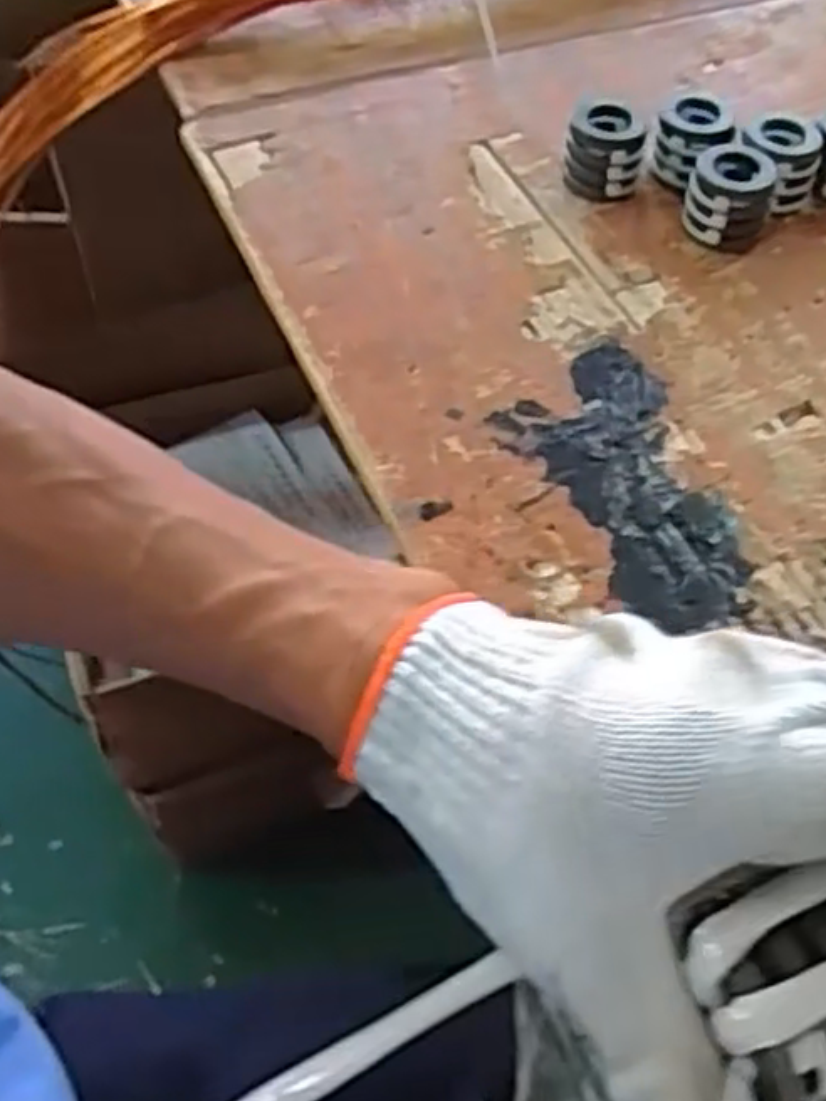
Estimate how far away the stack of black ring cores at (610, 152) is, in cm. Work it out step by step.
Opposite edges: (604, 101), (604, 203)
Physical size ≈ 6.2 cm
Size in the image = 203 − 101 = 102 px
Focal length ≈ 1140 px
Distance from the camera = focal length × physical size ÷ size in the image = 1140 × 6.2 ÷ 102 = 69.3 cm
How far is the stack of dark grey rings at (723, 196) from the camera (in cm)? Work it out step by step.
Opposite edges: (732, 140), (731, 253)
Physical size ≈ 6.6 cm
Size in the image = √((732 − 731)² + (253 − 140)²) = 113 px
Distance from the camera = focal length × physical size ÷ size in the image = 1140 × 6.6 ÷ 113 = 66.6 cm
